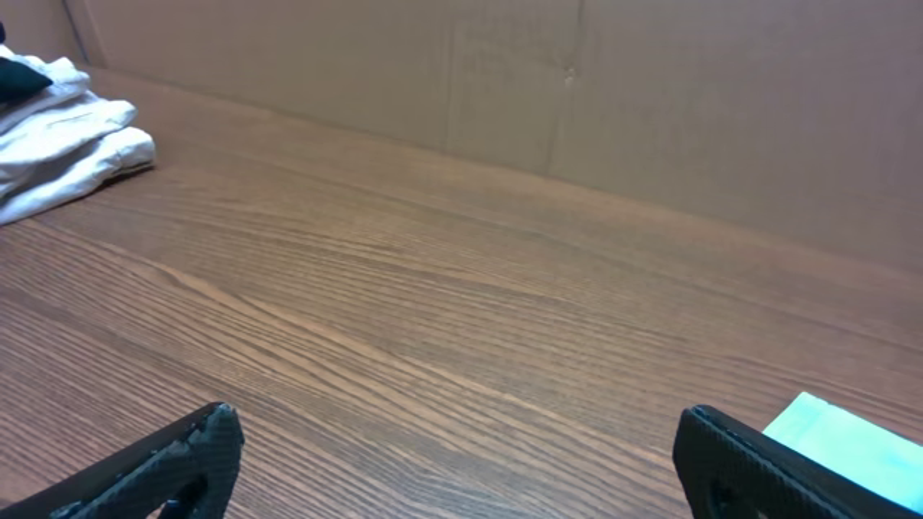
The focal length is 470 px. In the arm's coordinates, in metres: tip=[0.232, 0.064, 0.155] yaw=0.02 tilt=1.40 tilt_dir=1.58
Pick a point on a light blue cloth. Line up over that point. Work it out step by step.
Light blue cloth: pixel (822, 431)
Going straight down, the gripper lands: below the picture
Gap right in the picture ≈ 0.269 m
Gap up in the picture ≈ 0.138 m
Picture right, in the arm's axes = (cos(yaw), sin(yaw)) = (cos(0.02), sin(0.02)) = (1.000, 0.020)
Picture up, in the arm's axes = (-sin(yaw), cos(yaw)) = (-0.020, 1.000)
Move = gap right · picture right + gap up · picture up = 0.269 · (1.000, 0.020) + 0.138 · (-0.020, 1.000) = (0.266, 0.143) m
Target = tip + move = (0.232, 0.064) + (0.266, 0.143) = (0.498, 0.207) m
Distance to move = √(0.266² + 0.143²) = 0.302 m
Lined up already (within 0.02 m)? 0.302 ≥ 0.02, so no
